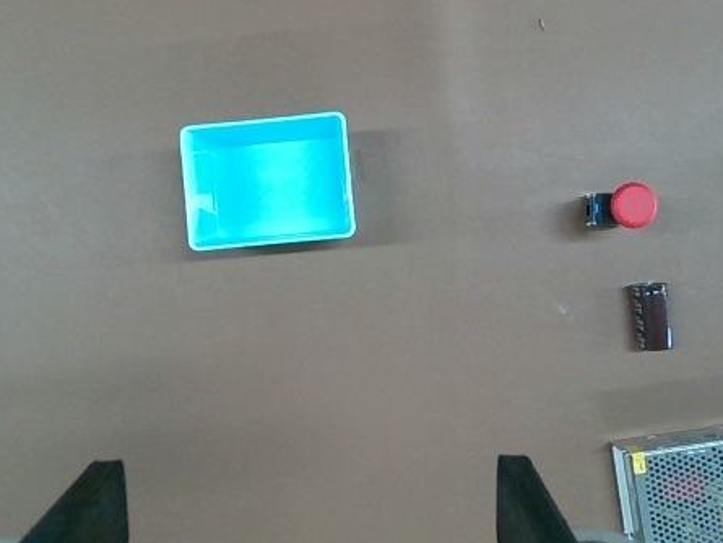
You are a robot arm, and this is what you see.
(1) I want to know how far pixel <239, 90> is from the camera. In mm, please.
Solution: about 601 millimeters
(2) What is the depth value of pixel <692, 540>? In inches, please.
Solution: about 23.2 inches
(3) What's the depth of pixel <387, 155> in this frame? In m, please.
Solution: about 0.602 meters
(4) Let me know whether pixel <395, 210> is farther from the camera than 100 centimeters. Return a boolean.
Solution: false
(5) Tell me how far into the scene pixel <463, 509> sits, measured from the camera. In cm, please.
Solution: about 61.5 centimeters
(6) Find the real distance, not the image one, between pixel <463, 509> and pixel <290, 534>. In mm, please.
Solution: about 168 millimeters
